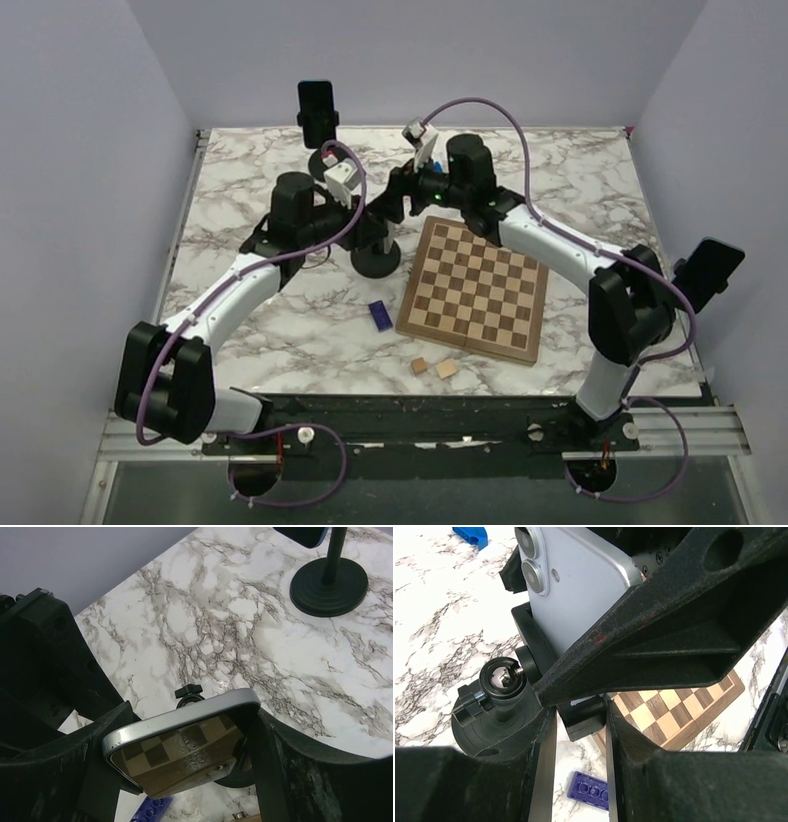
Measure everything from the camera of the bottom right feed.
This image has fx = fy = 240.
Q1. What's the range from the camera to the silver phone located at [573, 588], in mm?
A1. Looks like 96 mm.

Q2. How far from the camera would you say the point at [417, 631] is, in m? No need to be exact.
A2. It's 0.30 m away.

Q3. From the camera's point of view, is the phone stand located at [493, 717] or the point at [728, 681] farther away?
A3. I think the point at [728, 681].

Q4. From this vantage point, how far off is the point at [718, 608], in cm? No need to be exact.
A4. I'd estimate 8 cm.

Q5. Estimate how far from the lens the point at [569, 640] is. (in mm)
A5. Roughly 116 mm from the viewpoint.

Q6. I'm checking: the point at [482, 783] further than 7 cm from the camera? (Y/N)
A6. N

